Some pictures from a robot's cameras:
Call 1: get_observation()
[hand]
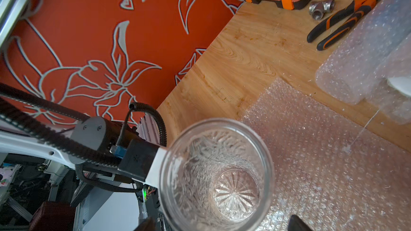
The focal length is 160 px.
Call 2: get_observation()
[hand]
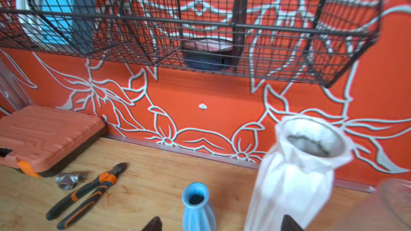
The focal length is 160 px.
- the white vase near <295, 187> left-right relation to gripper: Right.
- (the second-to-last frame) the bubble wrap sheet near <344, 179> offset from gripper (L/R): Right 7.4 in.
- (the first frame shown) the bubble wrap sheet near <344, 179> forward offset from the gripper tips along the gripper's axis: 5.1 in.
